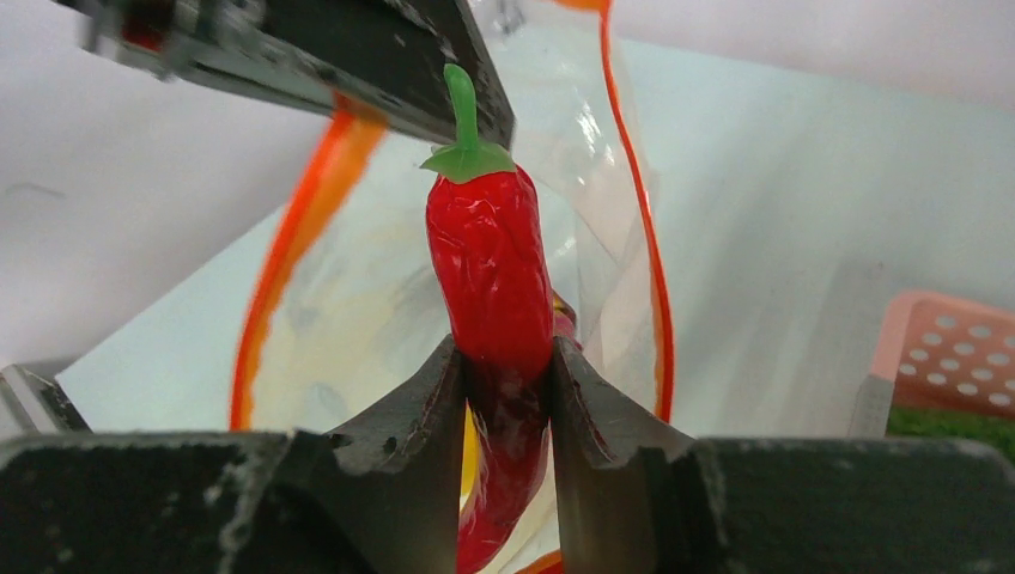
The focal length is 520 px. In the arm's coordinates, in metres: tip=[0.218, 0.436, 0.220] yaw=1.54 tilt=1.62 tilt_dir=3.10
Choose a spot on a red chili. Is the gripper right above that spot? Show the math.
Red chili: at (491, 269)
Spot straight below the gripper: (509, 348)
Offset right in the image ≈ 0.005 m, ignoring height (the point only appears left of the landing spot because of the viewpoint)
Offset up in the image ≈ -0.010 m, ignoring height (the point only appears above the landing spot because of the viewpoint)
Image right, in the arm's axes = (cos(yaw), sin(yaw)) = (cos(1.54), sin(1.54)) = (0.031, 1.000)
Image up, in the arm's axes = (-sin(yaw), cos(yaw)) = (-1.000, 0.031)
Move = offset right × image right + offset up × image up = 0.005 × (0.031, 1.000) + (-0.010) × (-1.000, 0.031) = (0.010, 0.005) m
Target = tip + move = (0.218, 0.436) + (0.010, 0.005) = (0.228, 0.441) m
Distance to move = √(0.010² + 0.005²) = 0.011 m
Lined up (within 0.02 m)? 0.011 < 0.02, so yes
